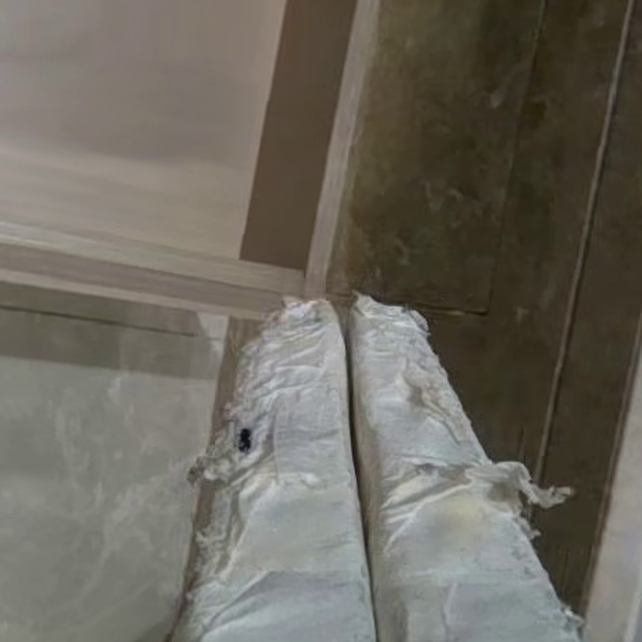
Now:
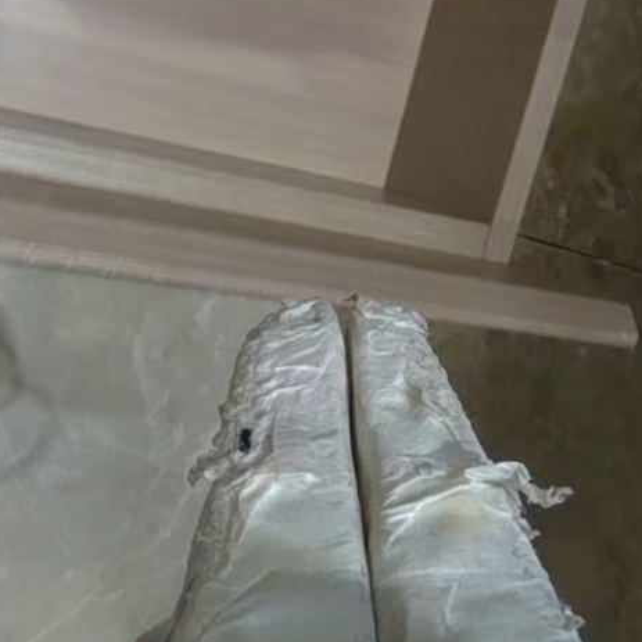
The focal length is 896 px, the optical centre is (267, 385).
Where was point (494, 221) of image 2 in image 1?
[308, 270]
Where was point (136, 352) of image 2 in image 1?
[58, 422]
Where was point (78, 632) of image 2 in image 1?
out of view
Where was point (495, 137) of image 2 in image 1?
[305, 210]
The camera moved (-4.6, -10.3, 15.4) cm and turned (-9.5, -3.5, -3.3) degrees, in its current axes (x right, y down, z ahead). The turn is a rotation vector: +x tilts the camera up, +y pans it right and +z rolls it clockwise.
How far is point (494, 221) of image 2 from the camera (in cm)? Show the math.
Same point in image 1: (308, 270)
Lens distortion: small
Corrected for the turn = (308, 270) rotated by (9.5, 3.5, 3.3) degrees = (377, 118)
Disparity in x = 377 − 494 = -117 px
Pixels from centre = 377 − 267 = 110 px
Depth = (focal length × move right − pixels from centre × move ahead) ÷ disparity = (896 × (-4.6) − 110 × 15.4) ÷ (-117) = (-4121.6 − 1694) ÷ (-117) = -5815.6 ÷ (-117) = 49.7 cm
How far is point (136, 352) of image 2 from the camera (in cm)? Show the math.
Same point in image 1: (58, 422)
Lens distortion: small
Corrected for the turn = (58, 422) rotated by (9.5, 3.5, 3.3) degrees = (116, 263)
Disparity in y = 263 − 352 = -89 px
Pixels from centre = 263 − 385 = -122 px
Depth = (focal length × move down − pixels from centre × move ahead) ÷ disparity = (896 × (-10.3) − (-122) × 15.4) ÷ (-89) = (-9228.8 − (-1878.8)) ÷ (-89) = -7350 ÷ (-89) = 82.6 cm
